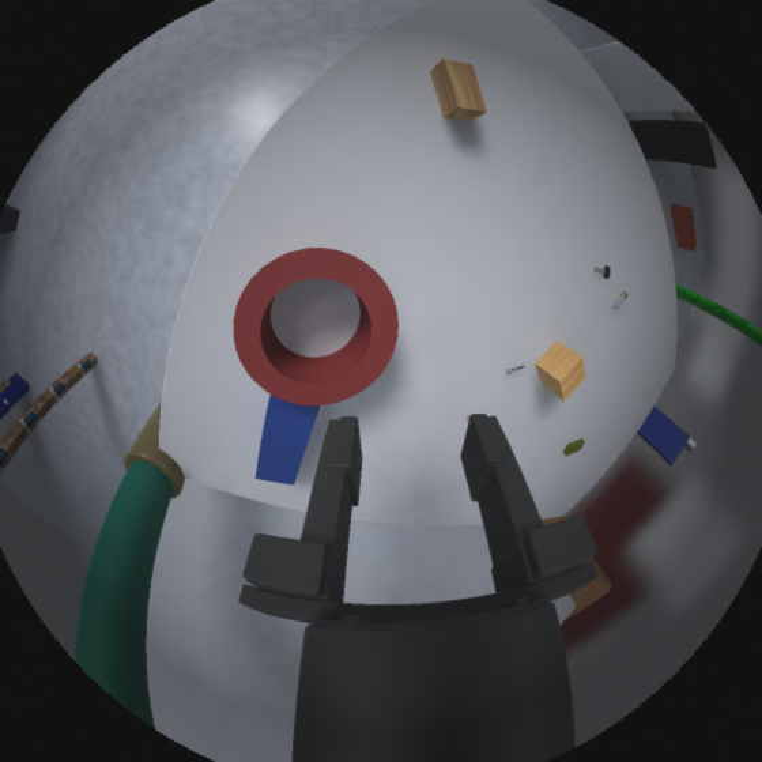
Q1. By how much, and which way, is the block seen at x=453, y=104 off to the side of the gripper?
A1. right 42 millimetres

Q2. My fingers vs the roll of tape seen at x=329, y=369: how far apart, left to right?
A2. left 56 millimetres

Q3. how far sideways is the key from the tool tip
A3. right 308 millimetres

